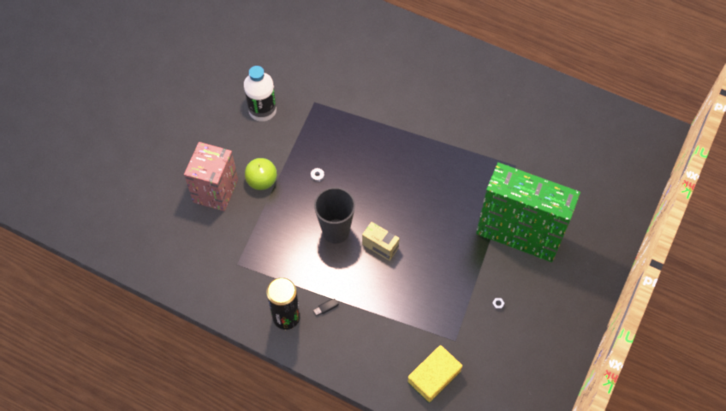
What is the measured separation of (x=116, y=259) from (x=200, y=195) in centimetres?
20.6

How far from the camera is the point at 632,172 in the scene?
197.1 cm

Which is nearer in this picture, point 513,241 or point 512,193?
point 512,193

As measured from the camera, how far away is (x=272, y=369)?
266.3cm

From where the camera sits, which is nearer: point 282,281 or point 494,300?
point 282,281

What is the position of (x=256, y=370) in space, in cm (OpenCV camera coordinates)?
(-29.8, 46.1, 266.2)

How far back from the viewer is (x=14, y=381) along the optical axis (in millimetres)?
2646

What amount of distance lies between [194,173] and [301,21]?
510 millimetres

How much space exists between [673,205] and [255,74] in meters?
0.848

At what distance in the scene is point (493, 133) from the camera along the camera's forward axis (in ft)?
6.613

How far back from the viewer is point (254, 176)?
6.243 feet

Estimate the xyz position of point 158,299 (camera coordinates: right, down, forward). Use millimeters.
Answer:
(-394, 181, 1838)

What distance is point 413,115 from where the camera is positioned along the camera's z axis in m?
2.036

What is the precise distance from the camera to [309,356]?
5.856ft

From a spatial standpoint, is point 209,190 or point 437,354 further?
point 209,190

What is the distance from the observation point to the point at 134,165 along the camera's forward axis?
197.7 cm

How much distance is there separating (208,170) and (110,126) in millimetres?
317
